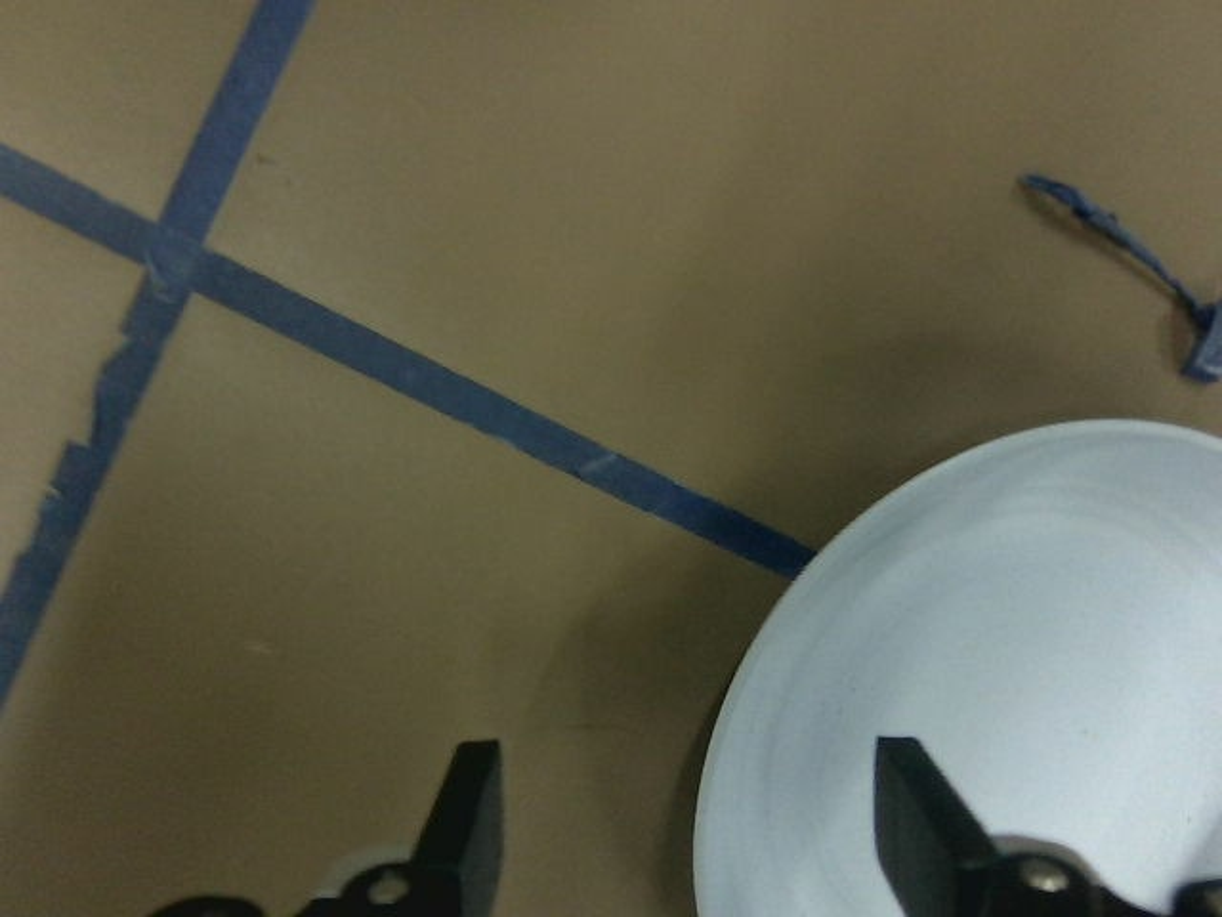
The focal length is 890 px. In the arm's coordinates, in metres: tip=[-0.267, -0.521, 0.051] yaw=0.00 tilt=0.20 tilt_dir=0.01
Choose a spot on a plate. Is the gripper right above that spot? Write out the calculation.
Plate: pixel (1016, 616)
Going straight down, the gripper lands at: (615, 662)
Error right in the picture ≈ 0.112 m
Error up in the picture ≈ 0.004 m
Picture right, in the arm's axes = (cos(yaw), sin(yaw)) = (cos(0.00), sin(0.00)) = (1.000, 0.000)
Picture up, in the arm's axes = (-sin(yaw), cos(yaw)) = (0.000, 1.000)
Move = error right * picture right + error up * picture up = 0.112 * (1.000, 0.000) + 0.004 * (0.000, 1.000) = (0.112, 0.004) m
Goal = tip + move = (-0.267, -0.521) + (0.112, 0.004) = (-0.155, -0.517) m
Distance to move = sqrt(0.112^2 + 0.004^2) = 0.112 m
Lined up (within 0.02 m)? 0.112 >= 0.02, so no
